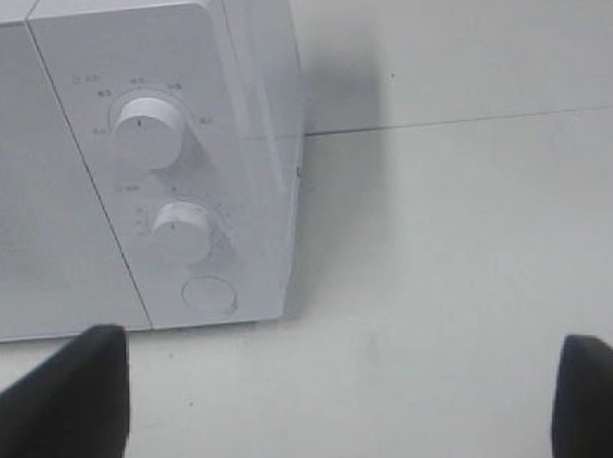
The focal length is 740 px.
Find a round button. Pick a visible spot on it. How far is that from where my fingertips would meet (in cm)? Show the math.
Where the fingertips would meet: at (349, 382), depth ~ 12.0 cm
Round button: at (150, 126), depth ~ 38.6 cm
Forward = object depth - fingertip depth = 38.6 - 12.0 = 26.6 cm
Right of the fingertips ~ -10.3 cm
Down from the fingertips ~ -6.4 cm
Distance = sqrt(forward**2 + right**2 + down**2) = sqrt(26.6**2 + (-10.3)**2 + (-6.4)**2) = 29.2 cm
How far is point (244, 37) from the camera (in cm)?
43.4
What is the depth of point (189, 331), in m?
0.529
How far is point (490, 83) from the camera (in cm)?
72.6
